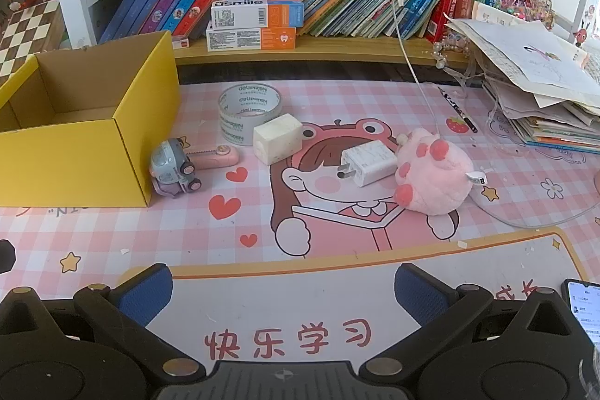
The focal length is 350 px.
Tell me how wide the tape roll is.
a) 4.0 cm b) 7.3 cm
b
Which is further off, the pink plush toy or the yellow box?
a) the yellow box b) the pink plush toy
b
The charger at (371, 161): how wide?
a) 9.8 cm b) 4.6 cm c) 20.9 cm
b
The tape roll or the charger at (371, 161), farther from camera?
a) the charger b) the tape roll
b
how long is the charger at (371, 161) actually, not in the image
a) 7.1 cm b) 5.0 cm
a
